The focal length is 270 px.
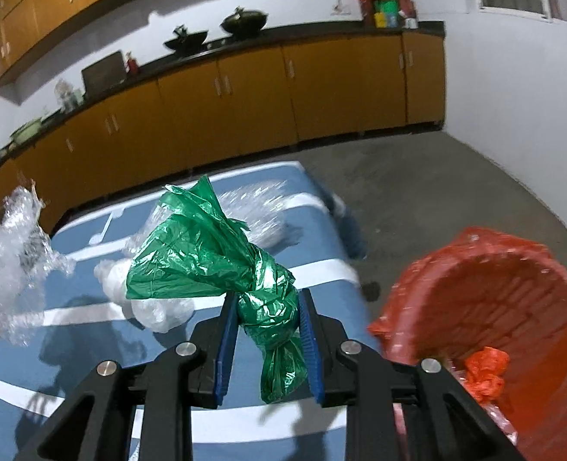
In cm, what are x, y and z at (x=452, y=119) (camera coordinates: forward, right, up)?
(155.7, 125.5, 81.0)

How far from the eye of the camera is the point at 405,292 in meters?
0.218

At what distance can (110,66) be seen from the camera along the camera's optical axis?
1.490 meters

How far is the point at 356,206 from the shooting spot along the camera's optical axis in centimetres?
118.5

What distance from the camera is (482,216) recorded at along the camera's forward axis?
97.5cm

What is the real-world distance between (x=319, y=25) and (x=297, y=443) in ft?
7.494

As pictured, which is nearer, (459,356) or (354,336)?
(354,336)

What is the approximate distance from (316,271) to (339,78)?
1552mm

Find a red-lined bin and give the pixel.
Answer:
(530, 304)

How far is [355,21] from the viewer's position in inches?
62.88

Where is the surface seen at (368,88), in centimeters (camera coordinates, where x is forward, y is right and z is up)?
(148.0, 55.7, 90.7)

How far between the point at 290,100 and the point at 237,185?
128.5 centimetres

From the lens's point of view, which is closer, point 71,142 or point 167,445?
point 167,445

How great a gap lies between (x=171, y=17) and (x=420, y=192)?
6.849ft

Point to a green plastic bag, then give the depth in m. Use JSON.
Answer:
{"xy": [200, 252], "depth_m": 0.112}

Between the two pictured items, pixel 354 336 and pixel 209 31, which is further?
pixel 209 31

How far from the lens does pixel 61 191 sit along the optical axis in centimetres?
155.2

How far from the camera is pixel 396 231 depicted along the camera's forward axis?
1.018 meters

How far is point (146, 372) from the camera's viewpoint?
64 millimetres
